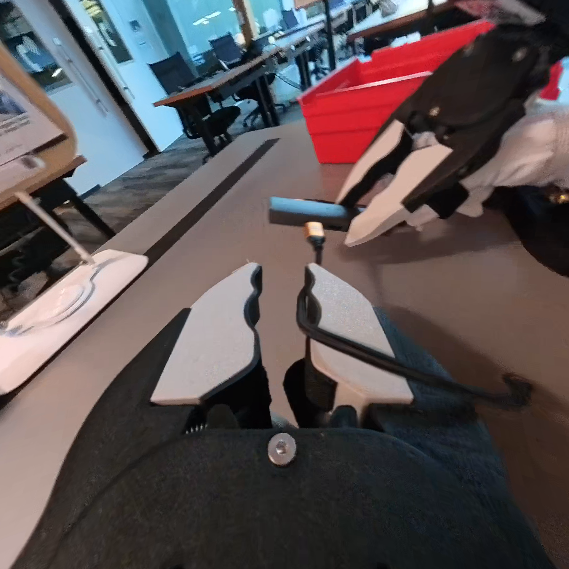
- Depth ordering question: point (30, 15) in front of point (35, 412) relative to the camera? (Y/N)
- N.
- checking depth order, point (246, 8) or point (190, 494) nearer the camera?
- Looking at point (246, 8) and point (190, 494), what sits nearer the lens is point (190, 494).
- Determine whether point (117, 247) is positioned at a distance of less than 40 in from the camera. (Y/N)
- Y.
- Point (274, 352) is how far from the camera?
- The depth at point (274, 352) is 8.1 in.
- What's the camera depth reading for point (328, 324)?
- Point (328, 324) appears at a camera distance of 3.4 in.
